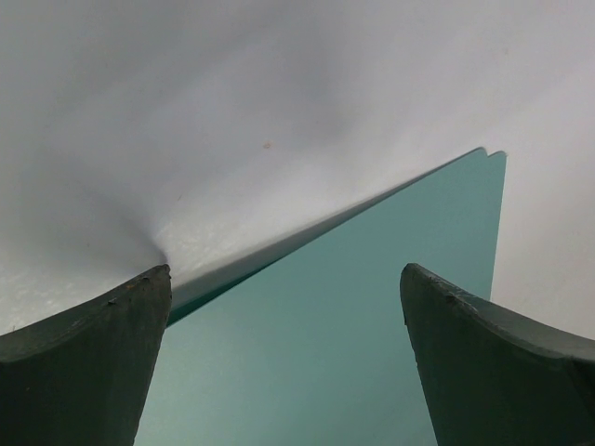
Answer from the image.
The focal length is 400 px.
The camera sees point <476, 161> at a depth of 19 cm.
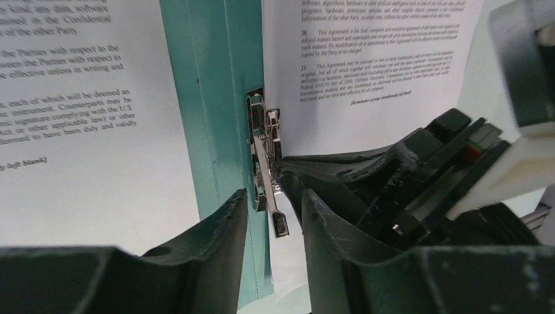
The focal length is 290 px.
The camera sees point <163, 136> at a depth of 17 cm.
